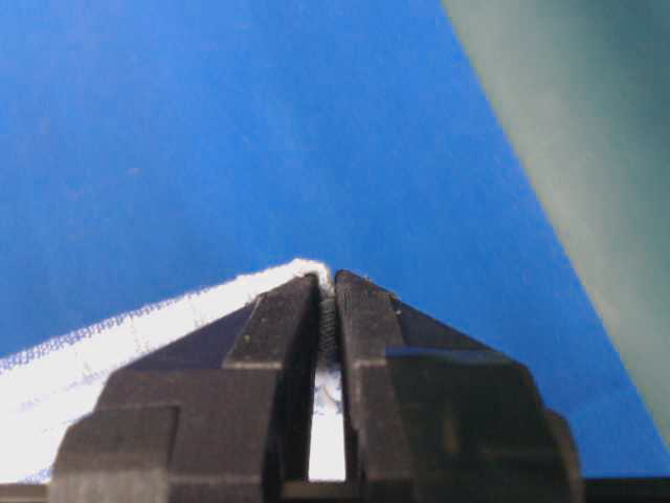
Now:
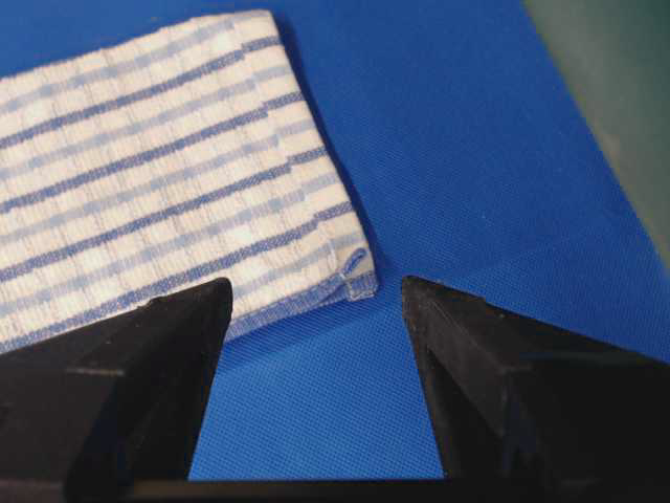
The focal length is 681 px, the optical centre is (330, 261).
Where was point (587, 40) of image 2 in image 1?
[582, 194]
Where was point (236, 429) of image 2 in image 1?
out of view
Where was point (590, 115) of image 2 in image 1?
[586, 278]
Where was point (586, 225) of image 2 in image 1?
[582, 402]
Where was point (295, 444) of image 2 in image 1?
out of view
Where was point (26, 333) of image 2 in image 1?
out of view
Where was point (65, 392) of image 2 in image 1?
on the gripper
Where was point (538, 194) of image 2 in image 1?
[531, 367]
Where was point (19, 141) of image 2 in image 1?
out of view
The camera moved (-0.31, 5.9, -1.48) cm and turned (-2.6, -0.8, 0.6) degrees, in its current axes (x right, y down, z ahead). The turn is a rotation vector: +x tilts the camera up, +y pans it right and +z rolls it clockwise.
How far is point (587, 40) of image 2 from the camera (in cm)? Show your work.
Match in image 1: (582, 194)
Lens distortion: small
With the camera's turn undone = (582, 194) rotated by (2.6, 0.8, -0.6) degrees = (593, 159)
Shift in y = 159 - 40 = 119 px
Pixels from centre = 159 - 261 = -102 px
Depth = (focal length × move down - pixels from centre × move ahead) / shift = (681 × 5.9 - (-102) × (-1.48)) / 119 = (4017.9 - 150.96) / 119 = 3866.94 / 119 = 32.5 cm
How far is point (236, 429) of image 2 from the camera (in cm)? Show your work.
Match in image 1: out of view, so can't triangulate
Depth by eye ≈ 24.9 cm
